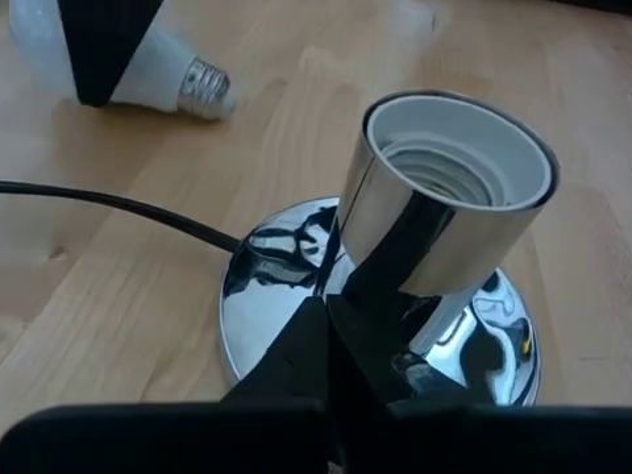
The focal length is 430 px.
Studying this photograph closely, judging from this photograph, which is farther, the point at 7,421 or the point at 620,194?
the point at 620,194

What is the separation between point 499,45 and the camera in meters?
0.330

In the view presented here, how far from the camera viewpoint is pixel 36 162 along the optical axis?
176mm

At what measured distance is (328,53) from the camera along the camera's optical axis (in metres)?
0.282

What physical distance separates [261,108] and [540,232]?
0.487 ft

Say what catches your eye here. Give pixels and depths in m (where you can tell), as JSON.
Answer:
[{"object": "chrome socket", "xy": [449, 198]}, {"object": "white lightbulb", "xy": [46, 38], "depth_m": 0.165}, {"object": "black cord", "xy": [36, 188]}]

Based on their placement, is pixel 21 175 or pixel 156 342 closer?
pixel 156 342

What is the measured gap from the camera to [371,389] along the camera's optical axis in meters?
0.065

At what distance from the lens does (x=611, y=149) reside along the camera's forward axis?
9.89 inches

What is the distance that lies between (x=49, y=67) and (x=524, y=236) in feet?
0.709

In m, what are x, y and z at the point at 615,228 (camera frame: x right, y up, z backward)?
(0.137, 0.004, -0.204)

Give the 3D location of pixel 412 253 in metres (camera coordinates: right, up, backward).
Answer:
(0.020, -0.003, -0.092)

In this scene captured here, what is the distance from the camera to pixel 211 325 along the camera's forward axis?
139 millimetres

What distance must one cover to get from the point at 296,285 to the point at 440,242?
6.0 centimetres

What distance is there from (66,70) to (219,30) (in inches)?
5.47

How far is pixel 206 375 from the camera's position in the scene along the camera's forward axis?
0.127m

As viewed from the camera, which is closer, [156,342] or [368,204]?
[368,204]

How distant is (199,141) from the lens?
0.201 metres
